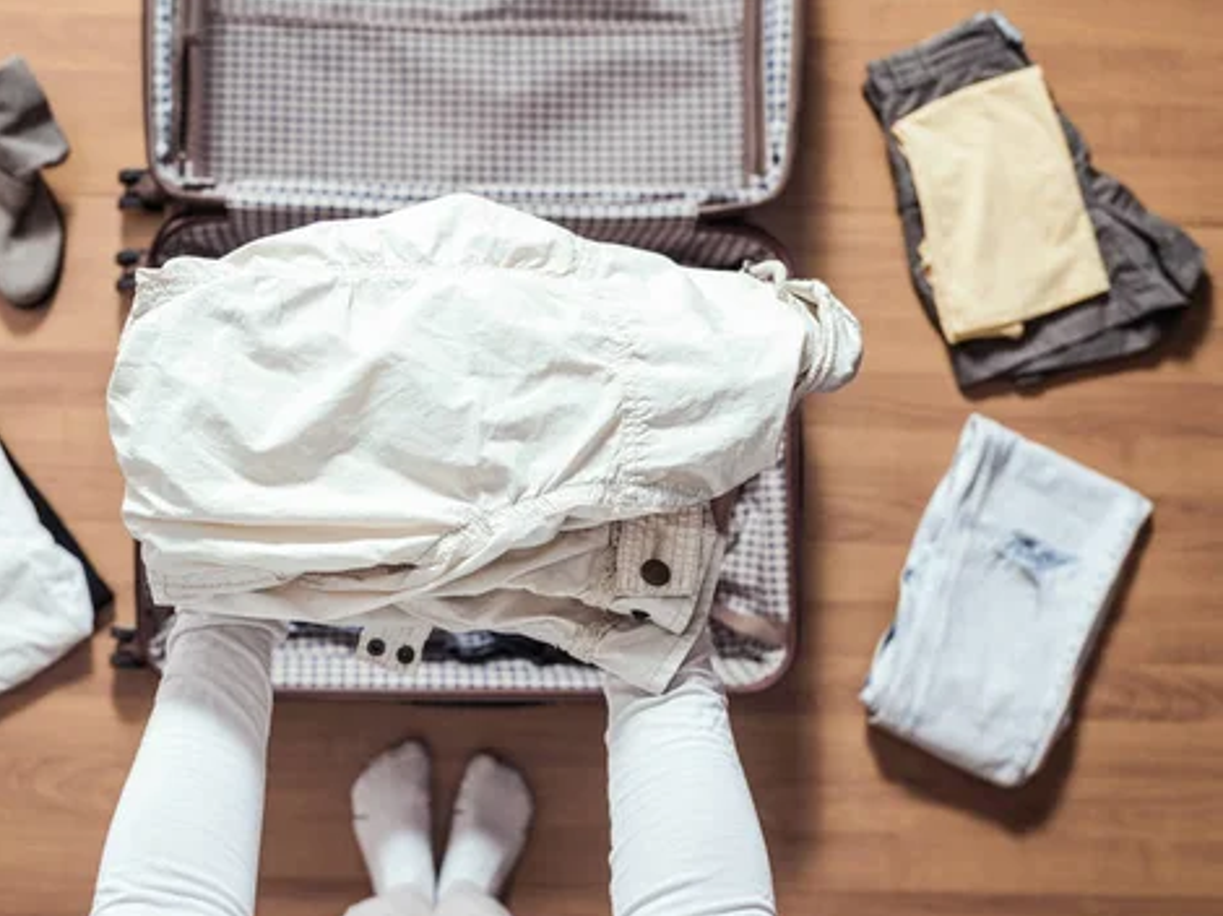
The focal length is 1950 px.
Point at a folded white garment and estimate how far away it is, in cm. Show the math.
Pixel: (1000, 605)
Endpoints: (948, 761), (1055, 454)
Apparent size = √((1055 − 948)² + (761 − 454)²) = 325 px
Physical size ≈ 31.0 cm
Distance from the camera = focal length × physical size ÷ apparent size = 1950 × 31.0 ÷ 325 = 186.0 cm
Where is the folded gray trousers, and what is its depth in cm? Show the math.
Pixel: (1112, 209)
Endpoints: (912, 48), (1135, 352)
Apparent size = √((1135 − 912)² + (352 − 48)²) = 377 px
Physical size ≈ 36.8 cm
Distance from the camera = focal length × physical size ÷ apparent size = 1950 × 36.8 ÷ 377 = 190.3 cm
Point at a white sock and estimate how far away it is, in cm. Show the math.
Pixel: (396, 818)
Endpoints: (394, 748), (399, 886)
Apparent size = √((399 − 394)² + (886 − 748)²) = 138 px
Physical size ≈ 12.9 cm
Distance from the camera = focal length × physical size ÷ apparent size = 1950 × 12.9 ÷ 138 = 182.3 cm
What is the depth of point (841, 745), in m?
1.876
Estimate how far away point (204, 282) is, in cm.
139.0
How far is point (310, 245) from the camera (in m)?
1.393
